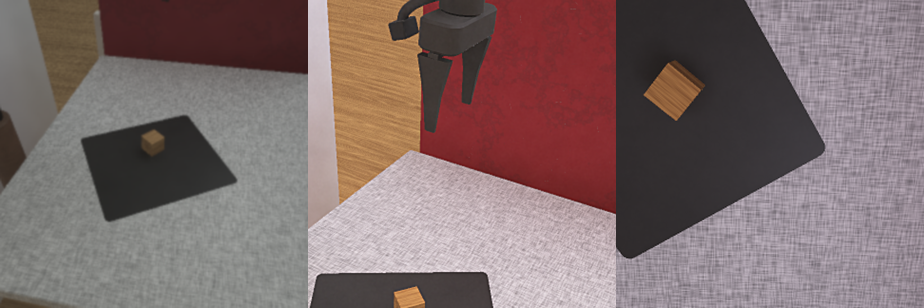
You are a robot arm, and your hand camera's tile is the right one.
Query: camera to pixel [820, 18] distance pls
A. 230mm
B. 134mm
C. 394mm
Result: C. 394mm
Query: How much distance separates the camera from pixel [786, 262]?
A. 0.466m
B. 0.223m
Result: A. 0.466m
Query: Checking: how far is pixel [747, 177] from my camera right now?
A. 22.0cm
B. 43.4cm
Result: B. 43.4cm
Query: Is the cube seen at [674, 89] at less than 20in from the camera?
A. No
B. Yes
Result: B. Yes
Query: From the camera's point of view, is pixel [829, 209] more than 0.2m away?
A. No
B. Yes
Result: B. Yes
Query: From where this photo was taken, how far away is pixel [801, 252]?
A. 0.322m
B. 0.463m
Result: B. 0.463m
